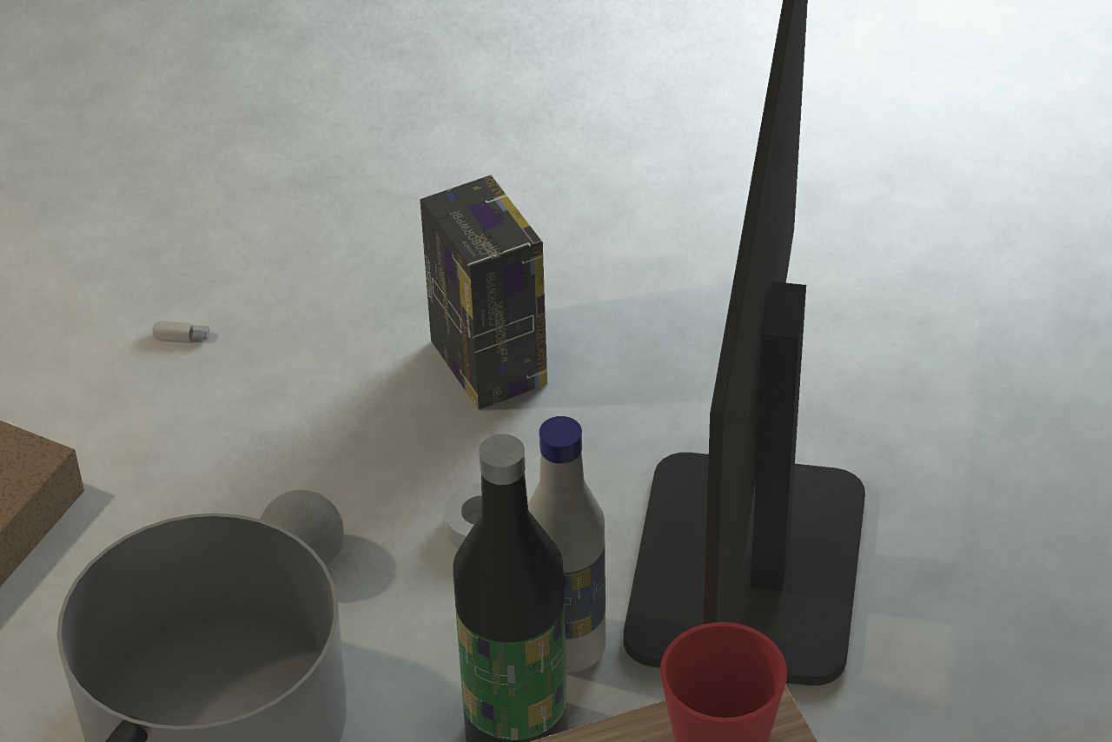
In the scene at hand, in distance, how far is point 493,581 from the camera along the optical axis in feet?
5.60

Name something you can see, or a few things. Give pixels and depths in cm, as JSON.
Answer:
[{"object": "bottle", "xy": [573, 538], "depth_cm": 180.8}, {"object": "cup", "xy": [723, 684], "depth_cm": 154.0}]

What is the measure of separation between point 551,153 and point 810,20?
32.1cm

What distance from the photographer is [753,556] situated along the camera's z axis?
1.93 m

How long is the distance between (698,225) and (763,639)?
0.82 metres

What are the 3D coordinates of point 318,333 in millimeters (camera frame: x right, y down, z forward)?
(-205, -33, 2179)

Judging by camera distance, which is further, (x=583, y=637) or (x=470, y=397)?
(x=470, y=397)

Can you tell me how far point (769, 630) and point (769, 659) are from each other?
1.365 ft

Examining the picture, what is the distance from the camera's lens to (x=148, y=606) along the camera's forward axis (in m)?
1.92

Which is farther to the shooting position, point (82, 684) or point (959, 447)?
point (959, 447)

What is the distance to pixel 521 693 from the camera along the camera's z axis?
1.78m

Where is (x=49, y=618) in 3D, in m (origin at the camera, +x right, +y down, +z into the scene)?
(-0.392, 0.191, 1.957)

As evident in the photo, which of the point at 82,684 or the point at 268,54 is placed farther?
the point at 268,54

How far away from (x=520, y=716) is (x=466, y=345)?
38.8 centimetres

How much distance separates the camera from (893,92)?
239.7cm

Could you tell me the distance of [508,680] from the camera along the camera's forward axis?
5.797 feet

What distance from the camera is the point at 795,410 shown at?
6.004 ft

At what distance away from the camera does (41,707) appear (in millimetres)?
1895
